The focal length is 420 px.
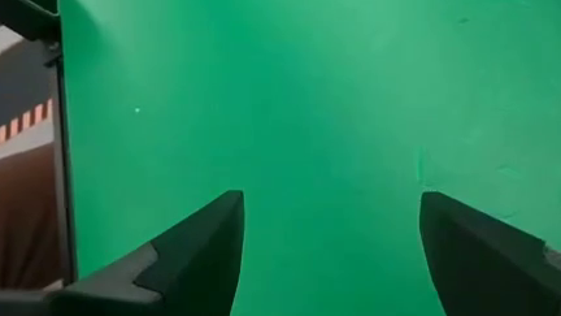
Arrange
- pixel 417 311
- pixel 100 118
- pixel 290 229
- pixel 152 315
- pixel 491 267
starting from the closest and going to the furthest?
pixel 152 315 → pixel 491 267 → pixel 417 311 → pixel 290 229 → pixel 100 118

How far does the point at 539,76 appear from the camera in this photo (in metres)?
0.16

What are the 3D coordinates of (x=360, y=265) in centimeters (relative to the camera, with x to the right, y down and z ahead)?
(3.1, 4.2, 16.6)

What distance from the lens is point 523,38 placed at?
16.5 centimetres

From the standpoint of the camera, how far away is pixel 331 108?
0.626ft

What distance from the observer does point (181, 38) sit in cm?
24.3

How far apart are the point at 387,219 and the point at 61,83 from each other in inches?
9.41

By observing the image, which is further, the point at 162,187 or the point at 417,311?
the point at 162,187

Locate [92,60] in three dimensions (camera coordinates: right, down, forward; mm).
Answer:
(-120, -63, 269)

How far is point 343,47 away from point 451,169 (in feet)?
0.25

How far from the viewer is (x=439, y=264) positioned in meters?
0.10

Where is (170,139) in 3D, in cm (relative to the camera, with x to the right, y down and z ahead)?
(-5.8, -1.0, 22.3)

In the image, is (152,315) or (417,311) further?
(417,311)

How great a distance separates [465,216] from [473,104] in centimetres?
9.3

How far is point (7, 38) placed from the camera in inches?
71.98

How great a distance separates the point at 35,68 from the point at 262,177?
180.3 centimetres

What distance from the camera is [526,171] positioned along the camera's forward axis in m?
0.15

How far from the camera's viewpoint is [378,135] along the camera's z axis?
0.584 feet

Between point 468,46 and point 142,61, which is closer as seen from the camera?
point 468,46

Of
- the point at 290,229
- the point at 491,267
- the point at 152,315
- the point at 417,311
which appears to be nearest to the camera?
the point at 152,315

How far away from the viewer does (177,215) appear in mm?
208

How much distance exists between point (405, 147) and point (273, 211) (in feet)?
0.21

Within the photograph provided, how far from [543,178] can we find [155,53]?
0.682ft
